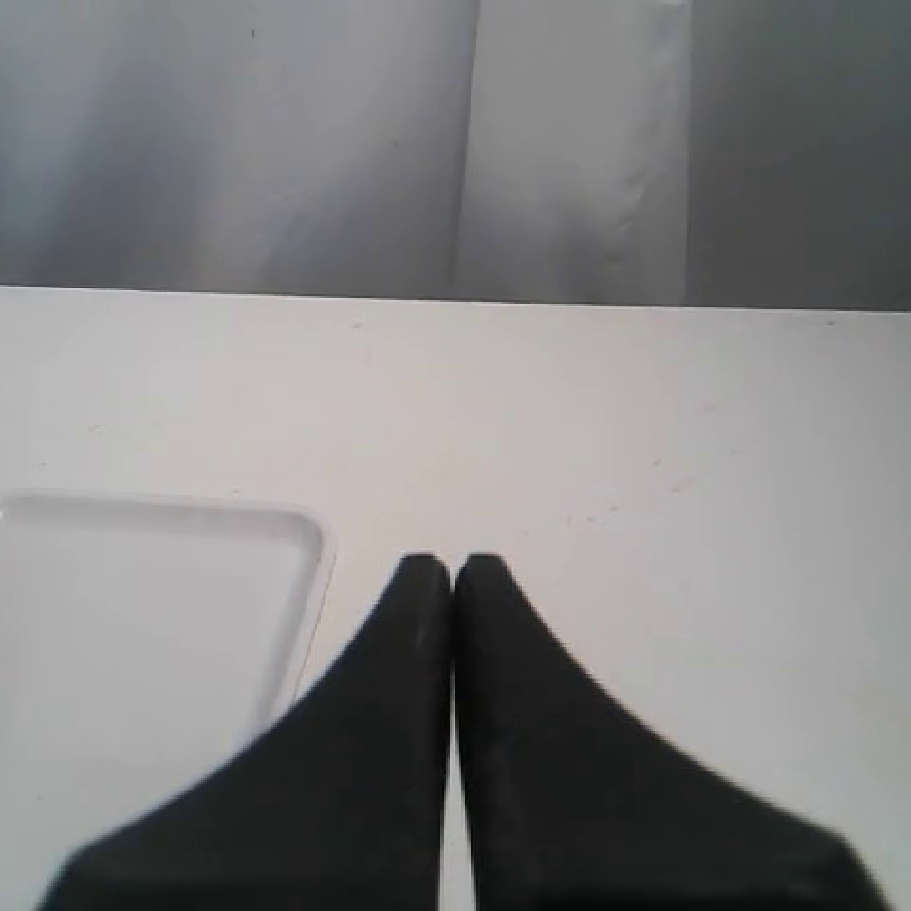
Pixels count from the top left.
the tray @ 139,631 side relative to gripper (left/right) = left
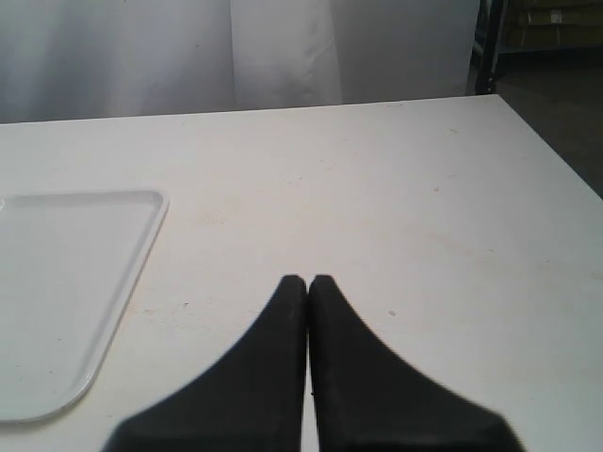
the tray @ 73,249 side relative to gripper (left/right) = left
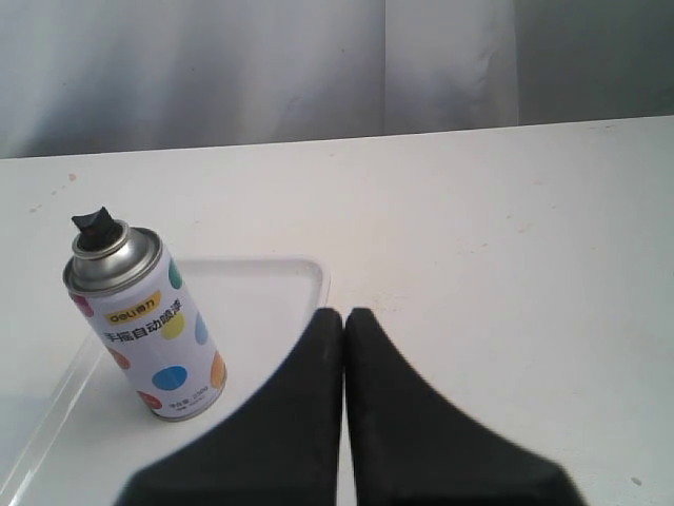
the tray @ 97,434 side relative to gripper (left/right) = left
